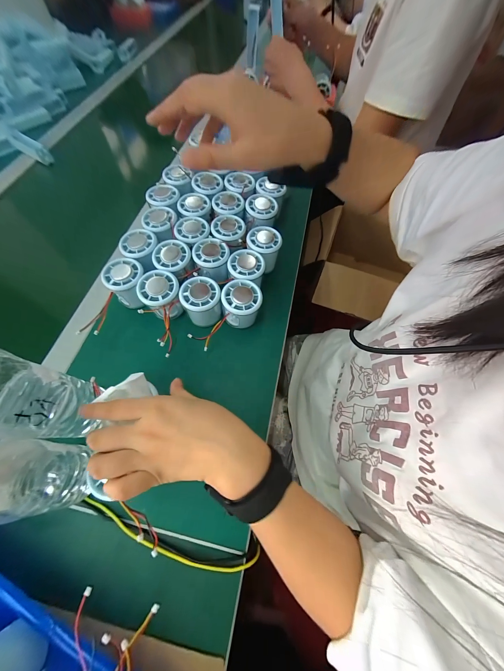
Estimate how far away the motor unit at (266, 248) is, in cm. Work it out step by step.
Edges: (265, 226), (265, 274)
Real size ≈ 8.1 cm
Size in pixels = 274 - 226 = 48 px
Focal length ≈ 230 px
Distance from the camera = focal length · real size / size in pixels = 230 · 8.1 / 48 = 38.8 cm
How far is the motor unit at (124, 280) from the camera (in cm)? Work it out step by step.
Edges: (127, 258), (127, 308)
Real size ≈ 7.8 cm
Size in pixels = 308 - 258 = 50 px
Distance from the camera = focal length · real size / size in pixels = 230 · 7.8 / 50 = 35.9 cm
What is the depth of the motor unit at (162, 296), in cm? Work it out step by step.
Edges: (159, 270), (159, 318)
Real size ≈ 7.2 cm
Size in pixels = 318 - 270 = 48 px
Distance from the camera = focal length · real size / size in pixels = 230 · 7.2 / 48 = 34.5 cm
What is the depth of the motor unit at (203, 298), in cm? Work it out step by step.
Edges: (200, 276), (200, 327)
Real size ≈ 7.7 cm
Size in pixels = 327 - 276 = 51 px
Distance from the camera = focal length · real size / size in pixels = 230 · 7.7 / 51 = 34.7 cm
